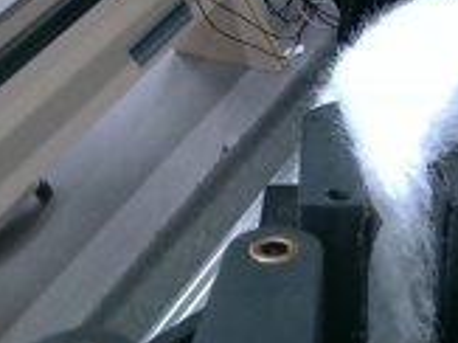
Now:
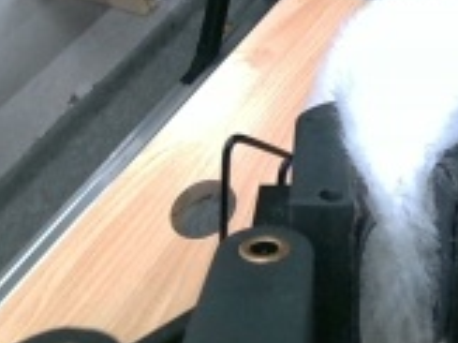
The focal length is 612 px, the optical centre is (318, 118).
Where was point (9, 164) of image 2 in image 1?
[177, 206]
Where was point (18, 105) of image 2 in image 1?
[180, 156]
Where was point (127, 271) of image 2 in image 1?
hidden
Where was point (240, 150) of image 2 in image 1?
hidden
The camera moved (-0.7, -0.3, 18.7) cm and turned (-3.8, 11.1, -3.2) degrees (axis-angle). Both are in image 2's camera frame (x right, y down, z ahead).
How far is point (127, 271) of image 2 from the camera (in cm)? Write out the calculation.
Same point in image 1: hidden, so can't triangulate
Estimated depth ~ 41.5 cm
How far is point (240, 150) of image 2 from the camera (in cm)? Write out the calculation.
Same point in image 1: hidden, so can't triangulate
Estimated depth ~ 46.8 cm
